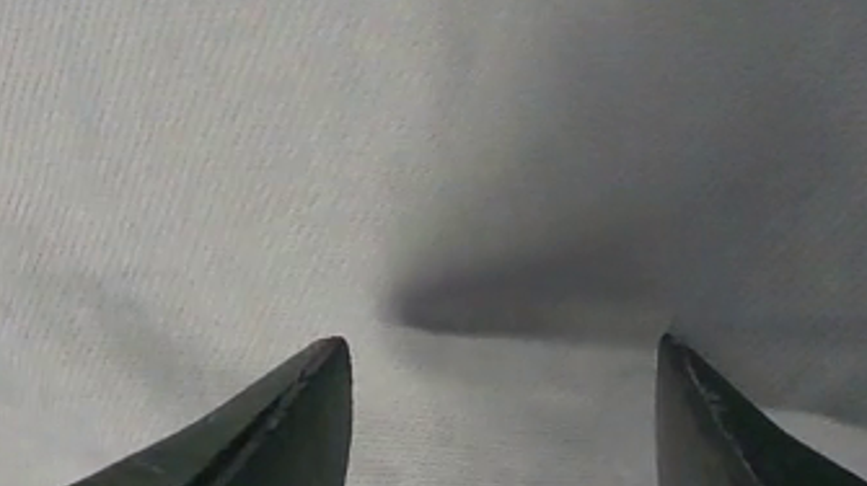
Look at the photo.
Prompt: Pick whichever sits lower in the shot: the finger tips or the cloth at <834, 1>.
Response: The finger tips are lower in the shot.

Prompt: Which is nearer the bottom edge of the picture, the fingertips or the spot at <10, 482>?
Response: The spot at <10, 482> is nearer the bottom of the picture than the fingertips.

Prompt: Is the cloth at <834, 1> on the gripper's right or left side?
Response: My answer: right.

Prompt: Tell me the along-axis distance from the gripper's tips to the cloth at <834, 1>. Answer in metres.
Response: 0.015 m.

